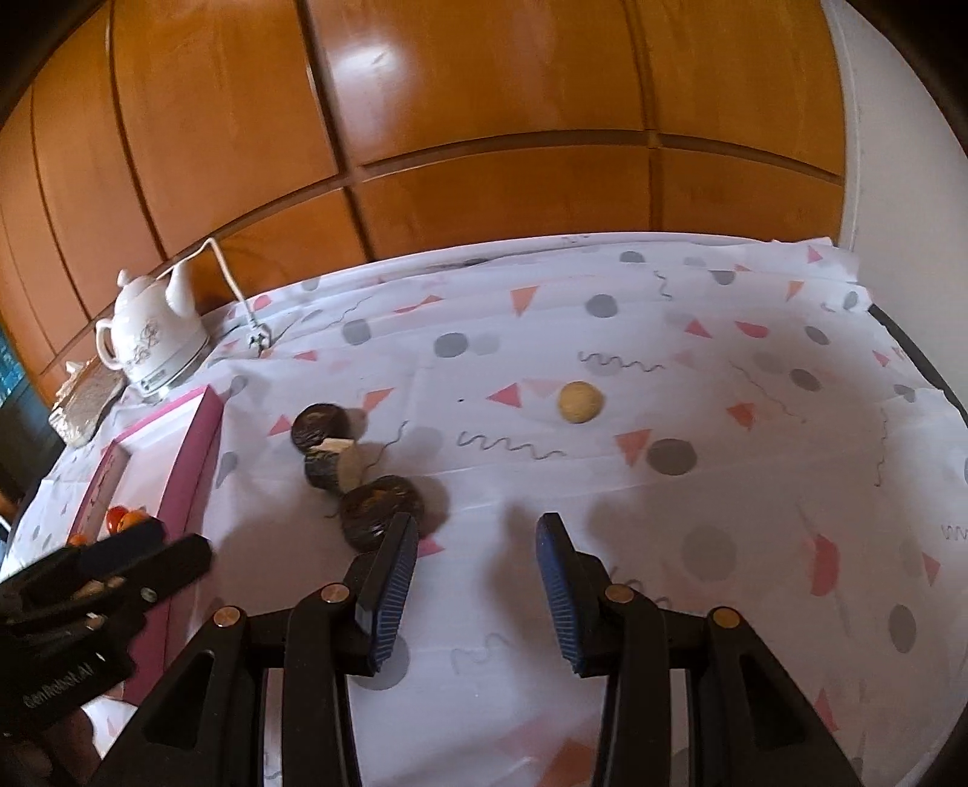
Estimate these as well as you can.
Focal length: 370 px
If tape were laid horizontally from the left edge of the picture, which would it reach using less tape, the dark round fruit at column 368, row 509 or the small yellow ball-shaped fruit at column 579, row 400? the dark round fruit
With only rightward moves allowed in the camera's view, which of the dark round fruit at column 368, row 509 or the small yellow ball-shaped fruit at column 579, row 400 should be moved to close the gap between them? the dark round fruit
